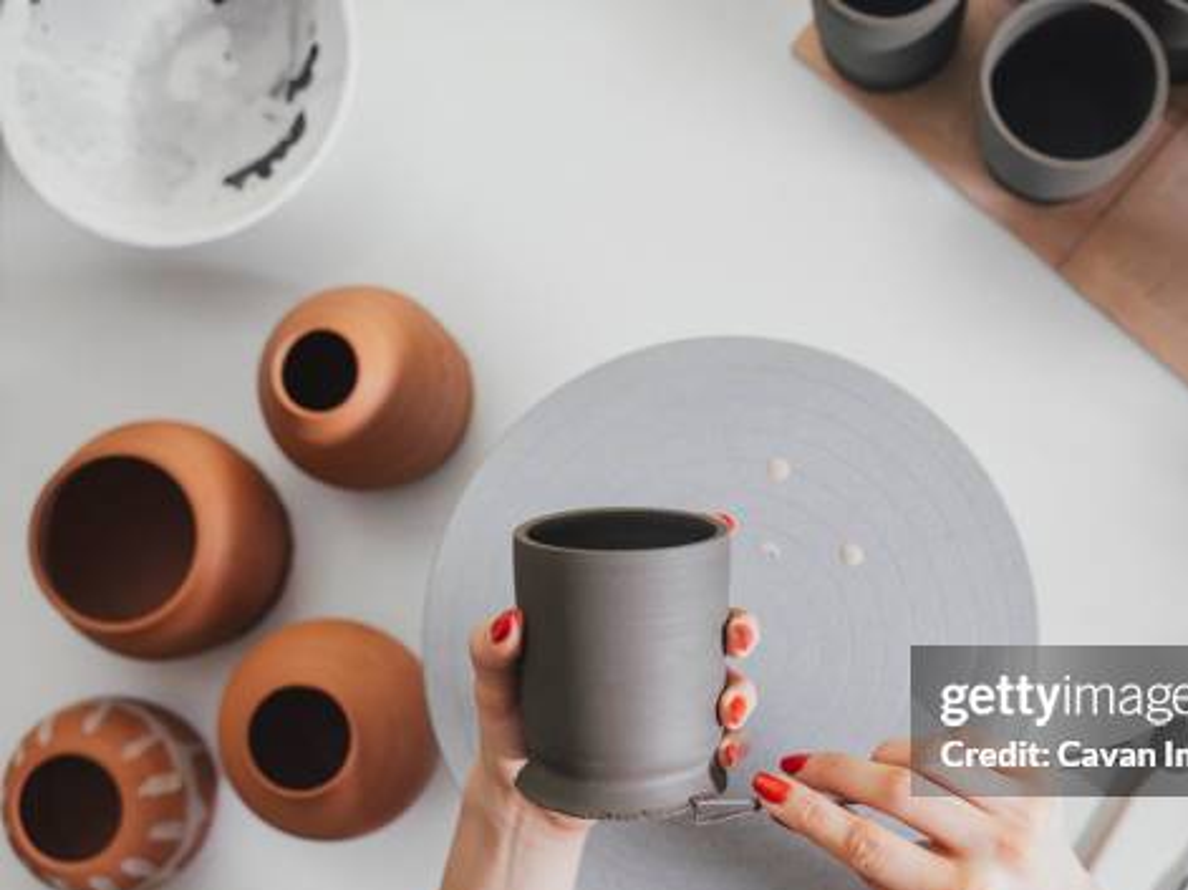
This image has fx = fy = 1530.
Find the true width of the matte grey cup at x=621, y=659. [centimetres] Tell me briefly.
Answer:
Around 6.5 centimeters across.
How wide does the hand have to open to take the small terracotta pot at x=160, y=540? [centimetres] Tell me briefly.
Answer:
11.3 centimeters wide.
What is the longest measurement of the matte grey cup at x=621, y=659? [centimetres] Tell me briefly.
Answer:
Best guess, 10.0 centimeters.
